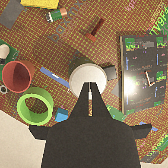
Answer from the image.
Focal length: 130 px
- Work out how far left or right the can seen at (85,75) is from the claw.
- 0.007 m left
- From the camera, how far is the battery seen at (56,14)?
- Roughly 0.284 m
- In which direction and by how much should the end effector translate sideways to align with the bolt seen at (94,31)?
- 0.013 m right
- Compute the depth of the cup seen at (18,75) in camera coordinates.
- Roughly 0.302 m
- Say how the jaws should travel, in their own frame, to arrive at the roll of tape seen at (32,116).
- 0.161 m left; 0.172 m down; 0.061 m forward
